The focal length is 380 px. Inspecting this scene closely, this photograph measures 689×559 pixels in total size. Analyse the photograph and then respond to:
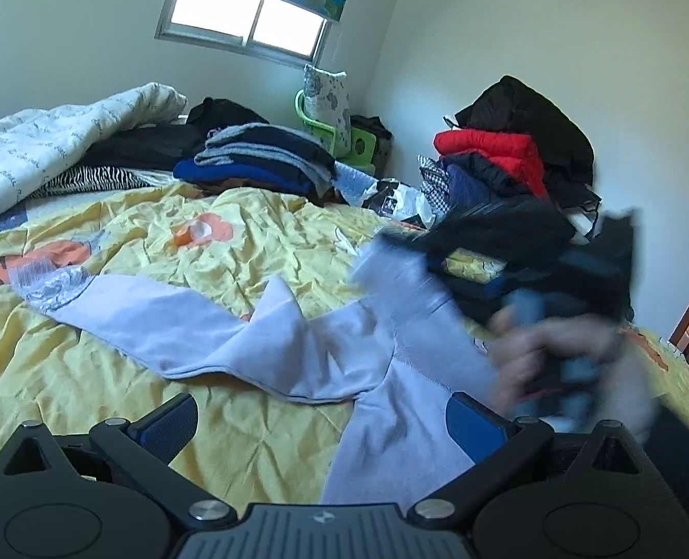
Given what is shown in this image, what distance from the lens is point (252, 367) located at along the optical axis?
0.262 m

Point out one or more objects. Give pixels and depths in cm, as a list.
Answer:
- yellow quilt [45, 374]: 21.6 cm
- garment [246, 338]: 28.0 cm
- ribbed grey cuff [50, 284]: 31.3 cm

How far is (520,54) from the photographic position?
1925 mm

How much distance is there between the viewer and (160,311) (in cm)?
31.3

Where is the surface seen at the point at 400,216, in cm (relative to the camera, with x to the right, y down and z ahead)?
(13.2, -14.8, 88.9)

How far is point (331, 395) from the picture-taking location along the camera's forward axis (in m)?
0.297

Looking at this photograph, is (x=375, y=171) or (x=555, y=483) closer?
(x=555, y=483)

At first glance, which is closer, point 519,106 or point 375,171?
point 519,106

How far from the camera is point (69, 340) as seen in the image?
10.08 inches

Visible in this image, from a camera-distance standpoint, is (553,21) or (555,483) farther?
(553,21)

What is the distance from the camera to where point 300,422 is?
272 millimetres

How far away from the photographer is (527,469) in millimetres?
74

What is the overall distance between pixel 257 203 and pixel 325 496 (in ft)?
1.478

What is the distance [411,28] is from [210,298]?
110.87 inches

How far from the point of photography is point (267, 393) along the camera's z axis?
0.289 m

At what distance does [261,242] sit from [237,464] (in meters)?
0.326

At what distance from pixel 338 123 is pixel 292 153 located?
159.0 centimetres

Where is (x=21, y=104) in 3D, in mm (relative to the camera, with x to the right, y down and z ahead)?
(-1411, -823, 1123)
